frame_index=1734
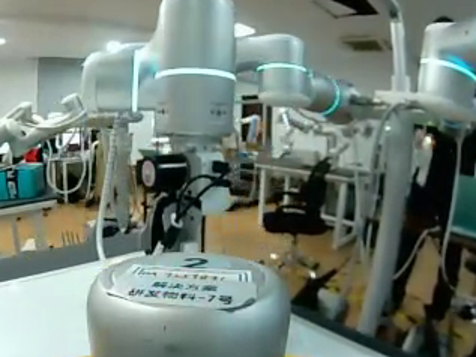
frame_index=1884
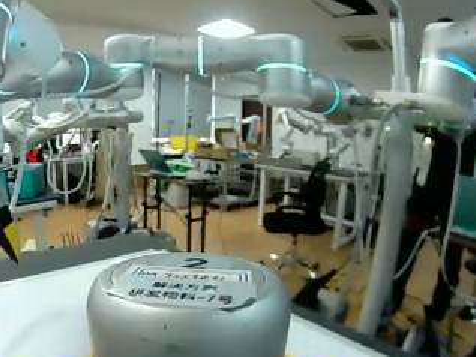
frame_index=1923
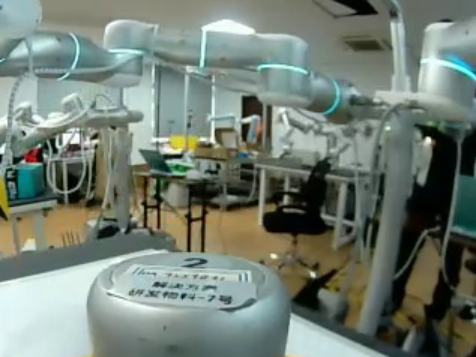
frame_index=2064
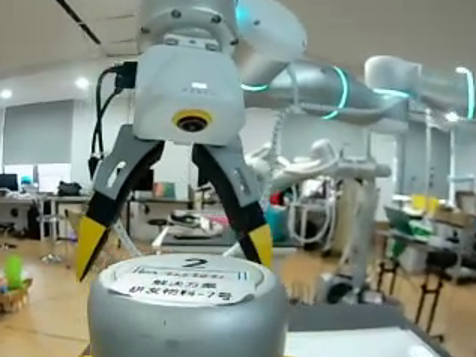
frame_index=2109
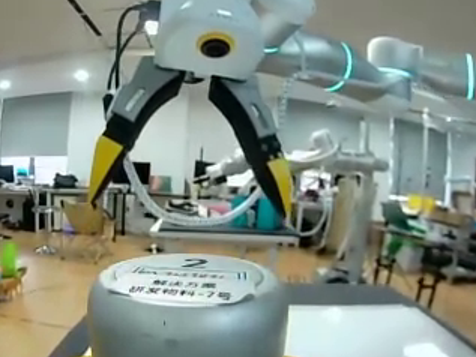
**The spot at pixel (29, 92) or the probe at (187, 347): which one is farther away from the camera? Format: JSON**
{"value": "spot at pixel (29, 92)"}

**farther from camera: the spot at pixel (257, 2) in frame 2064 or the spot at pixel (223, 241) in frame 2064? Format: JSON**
{"value": "spot at pixel (223, 241) in frame 2064"}

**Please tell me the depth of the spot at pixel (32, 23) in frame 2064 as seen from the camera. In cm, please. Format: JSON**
{"value_cm": 238.0}

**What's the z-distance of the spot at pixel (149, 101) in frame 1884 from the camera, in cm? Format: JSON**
{"value_cm": 513.2}

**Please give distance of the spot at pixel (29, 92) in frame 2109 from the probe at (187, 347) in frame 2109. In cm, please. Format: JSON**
{"value_cm": 599.4}

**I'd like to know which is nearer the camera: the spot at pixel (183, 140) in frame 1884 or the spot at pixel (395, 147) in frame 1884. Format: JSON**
{"value": "spot at pixel (395, 147) in frame 1884"}

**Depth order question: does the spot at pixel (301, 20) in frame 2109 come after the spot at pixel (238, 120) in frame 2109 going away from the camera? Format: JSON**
{"value": true}

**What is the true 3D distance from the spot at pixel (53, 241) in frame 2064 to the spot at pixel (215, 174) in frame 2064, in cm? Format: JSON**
{"value_cm": 468.8}

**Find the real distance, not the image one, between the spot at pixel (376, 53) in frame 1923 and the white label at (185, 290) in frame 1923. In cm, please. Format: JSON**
{"value_cm": 527.8}

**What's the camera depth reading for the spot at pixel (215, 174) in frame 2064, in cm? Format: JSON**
{"value_cm": 28.0}

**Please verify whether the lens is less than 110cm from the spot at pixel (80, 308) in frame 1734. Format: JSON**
{"value": true}

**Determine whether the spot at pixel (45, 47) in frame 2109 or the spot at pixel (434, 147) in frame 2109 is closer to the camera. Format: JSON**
{"value": "spot at pixel (45, 47) in frame 2109"}

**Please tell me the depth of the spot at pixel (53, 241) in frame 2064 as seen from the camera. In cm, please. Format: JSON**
{"value_cm": 403.1}

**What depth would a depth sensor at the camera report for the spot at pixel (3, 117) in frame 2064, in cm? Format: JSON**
{"value_cm": 477.0}

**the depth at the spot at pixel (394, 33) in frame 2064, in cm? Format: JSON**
{"value_cm": 279.2}

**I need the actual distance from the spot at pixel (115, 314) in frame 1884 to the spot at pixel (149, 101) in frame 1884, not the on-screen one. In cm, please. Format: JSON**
{"value_cm": 544.5}

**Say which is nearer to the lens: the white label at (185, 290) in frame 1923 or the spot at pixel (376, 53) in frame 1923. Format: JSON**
{"value": "white label at (185, 290) in frame 1923"}

